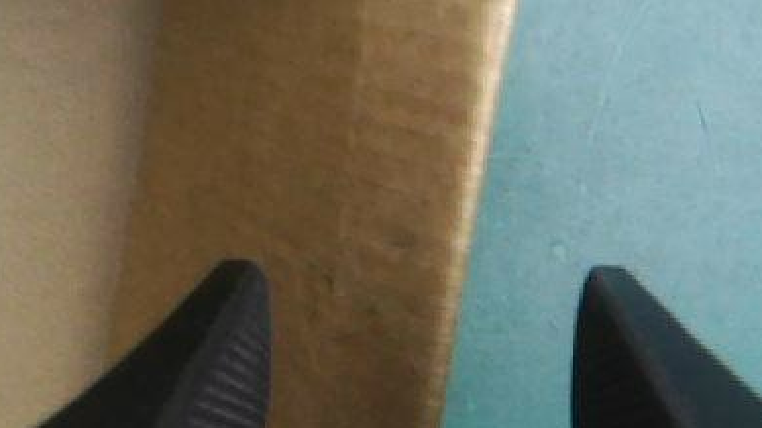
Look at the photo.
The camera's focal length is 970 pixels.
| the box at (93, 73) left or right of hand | left |
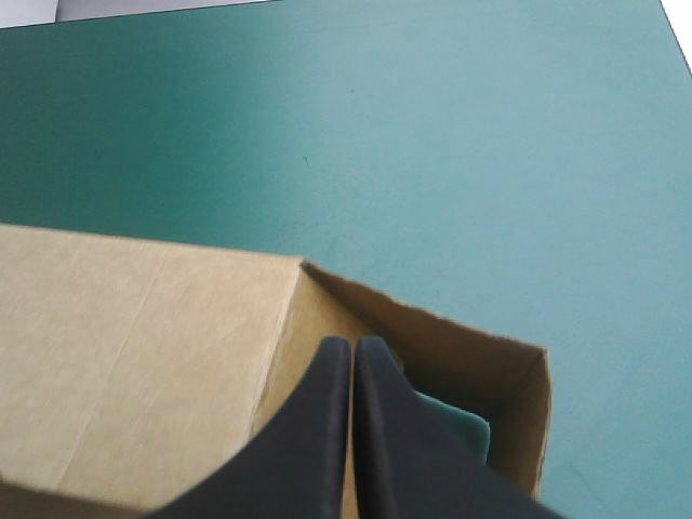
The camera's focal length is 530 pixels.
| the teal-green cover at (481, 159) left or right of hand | right |
